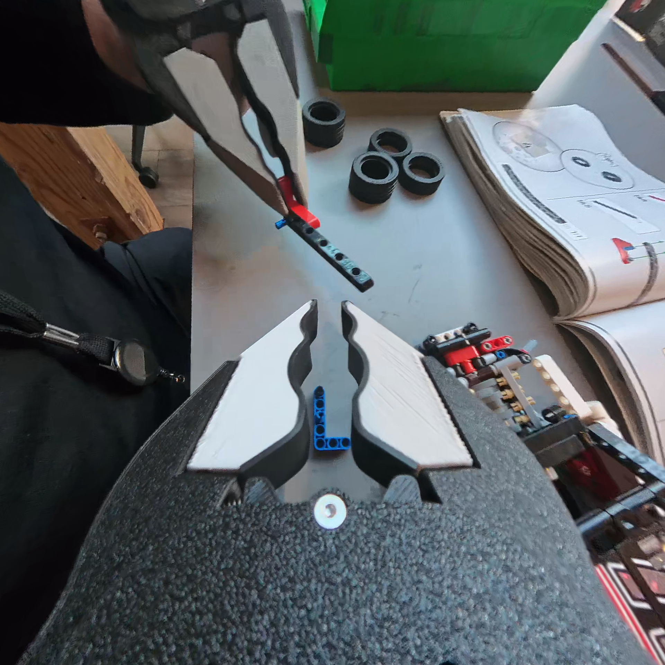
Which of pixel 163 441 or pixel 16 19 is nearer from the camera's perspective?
pixel 163 441

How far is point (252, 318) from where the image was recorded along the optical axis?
21.0 centimetres

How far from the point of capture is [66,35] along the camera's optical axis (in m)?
0.192

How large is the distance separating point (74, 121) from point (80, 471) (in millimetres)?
291

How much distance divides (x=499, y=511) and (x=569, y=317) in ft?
0.740

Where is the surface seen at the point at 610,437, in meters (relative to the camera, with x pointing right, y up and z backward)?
(0.144, -0.054, -0.145)

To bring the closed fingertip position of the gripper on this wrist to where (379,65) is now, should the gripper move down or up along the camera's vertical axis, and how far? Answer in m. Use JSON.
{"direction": "up", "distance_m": 0.275}

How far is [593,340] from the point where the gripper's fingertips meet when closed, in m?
0.206

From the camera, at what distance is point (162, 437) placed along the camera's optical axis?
6.9 cm

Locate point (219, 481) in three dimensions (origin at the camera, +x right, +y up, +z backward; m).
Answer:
(-0.024, -0.032, -0.060)

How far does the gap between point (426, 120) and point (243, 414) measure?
1.247ft

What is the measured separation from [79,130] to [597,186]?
968 mm

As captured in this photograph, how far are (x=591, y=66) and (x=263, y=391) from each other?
0.631 m

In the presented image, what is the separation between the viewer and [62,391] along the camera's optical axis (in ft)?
0.503

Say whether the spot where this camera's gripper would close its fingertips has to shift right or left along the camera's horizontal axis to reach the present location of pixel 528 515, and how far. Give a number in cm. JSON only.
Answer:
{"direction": "right", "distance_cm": 3.9}

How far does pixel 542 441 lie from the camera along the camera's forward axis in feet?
0.464

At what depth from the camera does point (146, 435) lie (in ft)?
0.632

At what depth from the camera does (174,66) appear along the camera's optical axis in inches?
6.06

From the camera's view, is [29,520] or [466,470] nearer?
[466,470]

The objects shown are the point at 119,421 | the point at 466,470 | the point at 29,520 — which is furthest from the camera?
the point at 119,421

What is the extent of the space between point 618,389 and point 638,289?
0.078m

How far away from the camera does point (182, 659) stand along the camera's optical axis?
3.6 centimetres

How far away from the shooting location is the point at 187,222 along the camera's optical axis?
3.488 feet

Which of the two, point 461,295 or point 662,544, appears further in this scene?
point 461,295

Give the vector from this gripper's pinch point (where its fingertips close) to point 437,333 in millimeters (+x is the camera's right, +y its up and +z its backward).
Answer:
(83, -15, -65)

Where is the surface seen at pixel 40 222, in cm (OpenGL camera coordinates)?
(-18.8, 7.1, -17.9)

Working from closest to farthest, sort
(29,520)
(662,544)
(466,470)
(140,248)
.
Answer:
(466,470) → (662,544) → (29,520) → (140,248)
